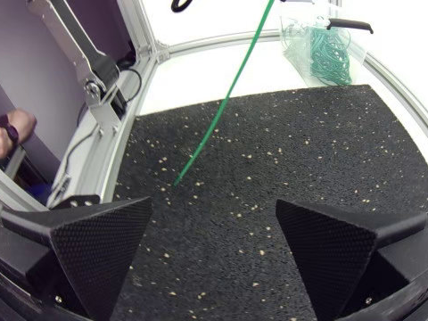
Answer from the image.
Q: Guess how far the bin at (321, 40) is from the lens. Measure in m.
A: 0.316 m.
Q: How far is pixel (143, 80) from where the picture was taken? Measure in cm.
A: 52.2 cm.
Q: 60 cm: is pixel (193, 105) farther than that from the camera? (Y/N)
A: N.
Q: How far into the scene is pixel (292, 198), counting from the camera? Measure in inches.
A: 10.3 in.
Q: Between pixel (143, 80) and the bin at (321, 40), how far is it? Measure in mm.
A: 470 mm.
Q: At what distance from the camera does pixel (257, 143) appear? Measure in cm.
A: 33.2 cm.
